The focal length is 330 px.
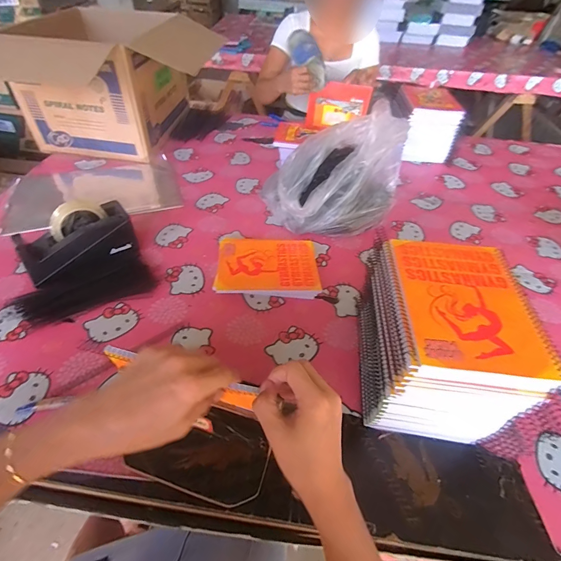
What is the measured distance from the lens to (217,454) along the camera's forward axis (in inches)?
17.76

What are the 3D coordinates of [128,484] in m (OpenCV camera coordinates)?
(-0.200, 0.269, 0.441)

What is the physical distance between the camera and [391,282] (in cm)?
43.3

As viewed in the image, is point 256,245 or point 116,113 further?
point 116,113

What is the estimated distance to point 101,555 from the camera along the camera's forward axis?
591mm

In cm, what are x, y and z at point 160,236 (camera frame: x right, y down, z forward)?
(-28.0, -10.4, 76.3)

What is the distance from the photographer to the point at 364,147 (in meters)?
0.738

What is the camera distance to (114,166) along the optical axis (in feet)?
3.222

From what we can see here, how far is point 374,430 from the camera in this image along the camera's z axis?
496 mm

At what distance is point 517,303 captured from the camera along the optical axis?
0.403m

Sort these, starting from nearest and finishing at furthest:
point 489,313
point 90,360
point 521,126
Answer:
point 489,313, point 90,360, point 521,126

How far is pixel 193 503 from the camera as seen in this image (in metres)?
0.428

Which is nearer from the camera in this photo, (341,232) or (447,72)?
(341,232)

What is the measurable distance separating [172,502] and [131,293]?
0.365 meters

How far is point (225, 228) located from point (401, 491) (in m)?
0.606

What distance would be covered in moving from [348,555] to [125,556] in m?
0.493

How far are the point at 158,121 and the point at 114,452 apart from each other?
1015 mm

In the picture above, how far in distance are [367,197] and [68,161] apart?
2.951 ft

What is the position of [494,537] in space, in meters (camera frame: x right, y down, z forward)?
(0.260, 0.313, 0.425)

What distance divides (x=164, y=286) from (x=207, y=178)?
1.419 ft

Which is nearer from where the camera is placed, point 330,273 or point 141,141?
point 330,273

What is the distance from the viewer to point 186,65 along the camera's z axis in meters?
0.986

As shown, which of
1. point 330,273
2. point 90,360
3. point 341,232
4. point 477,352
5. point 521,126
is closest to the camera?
point 477,352
